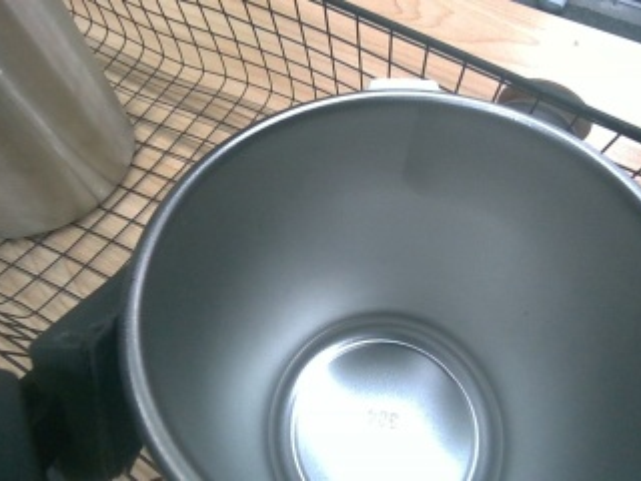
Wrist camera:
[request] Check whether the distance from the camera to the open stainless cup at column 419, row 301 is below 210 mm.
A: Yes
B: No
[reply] A
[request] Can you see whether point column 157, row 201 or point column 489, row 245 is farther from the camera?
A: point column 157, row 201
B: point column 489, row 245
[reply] A
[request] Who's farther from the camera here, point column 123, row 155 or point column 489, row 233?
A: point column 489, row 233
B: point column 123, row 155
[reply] B
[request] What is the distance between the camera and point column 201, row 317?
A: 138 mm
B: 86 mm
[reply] B
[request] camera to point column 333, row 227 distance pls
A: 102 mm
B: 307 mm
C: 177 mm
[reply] A
